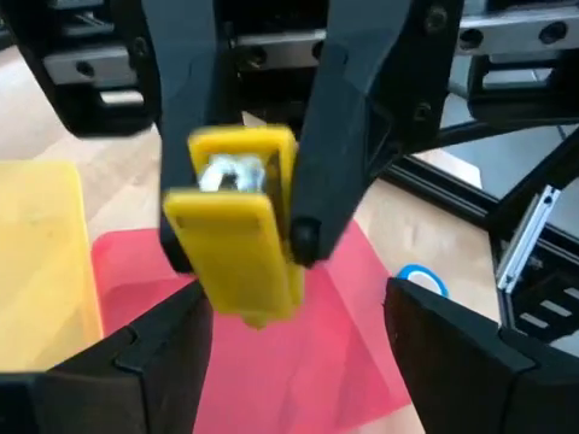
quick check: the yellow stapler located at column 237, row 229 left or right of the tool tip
Left
